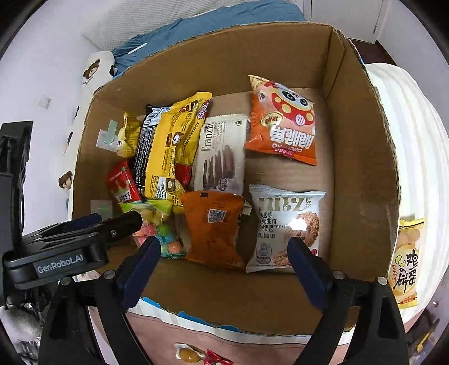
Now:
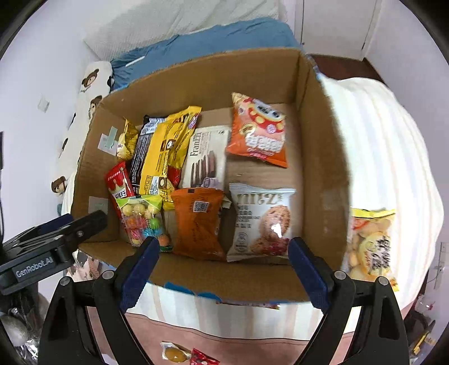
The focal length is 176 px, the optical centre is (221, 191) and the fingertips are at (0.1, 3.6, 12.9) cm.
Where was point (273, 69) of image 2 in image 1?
[299, 47]
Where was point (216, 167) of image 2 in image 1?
[233, 165]
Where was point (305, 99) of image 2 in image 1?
[337, 84]
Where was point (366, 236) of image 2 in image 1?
[396, 248]
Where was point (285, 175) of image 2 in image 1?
[314, 175]
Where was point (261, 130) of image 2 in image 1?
[288, 122]
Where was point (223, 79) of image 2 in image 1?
[237, 58]
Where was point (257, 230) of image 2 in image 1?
[282, 241]
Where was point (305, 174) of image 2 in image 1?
[335, 173]
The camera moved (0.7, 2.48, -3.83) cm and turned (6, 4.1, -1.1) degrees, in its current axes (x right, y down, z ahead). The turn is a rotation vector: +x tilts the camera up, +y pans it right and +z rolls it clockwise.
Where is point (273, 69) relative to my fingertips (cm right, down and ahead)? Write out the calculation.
In image 1: (299, 47)
Lens distortion: too large to triangulate
Estimated depth ≈ 18.6 cm
Right of the camera ≈ 7.1 cm
Down from the camera ≈ -16.4 cm
From the fingertips = (right, down, depth) - fingertips = (7.1, -16.4, 18.6) - (0.1, 3.6, 12.9) = (7.0, -20.0, 5.7) cm
Would the fingertips close on that exact spot? no
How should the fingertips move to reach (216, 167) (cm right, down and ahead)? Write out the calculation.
In image 1: (233, 165)
Lens distortion: small
With the camera's turn undone = (233, 165) rotated by (-6, -4.1, 1.1) degrees = (221, 184)
Disparity in y = 184 - 167 = 17 px
Pixels from centre = 184 - 191 = -7 px
Depth = (focal length · move down - pixels from centre · move ahead) / disparity = (176 · 2.48 - (-7) · (-3.83)) / 17 = (436.48 - 26.81) / 17 = 409.67 / 17 = 24.1 cm
Right of the camera = (x - centre x) · depth / focal length = (216 - 221) · 24.1 / 176 = -0.7 cm
Down from the camera = (y - centre y) · depth / focal length = (167 - 191) · 24.1 / 176 = -3.3 cm
From the fingertips = (right, down, depth) - fingertips = (-0.7, -3.3, 24.1) - (0.1, 3.6, 12.9) = (-0.8, -6.9, 11.2) cm
Would the fingertips close on that exact spot? no
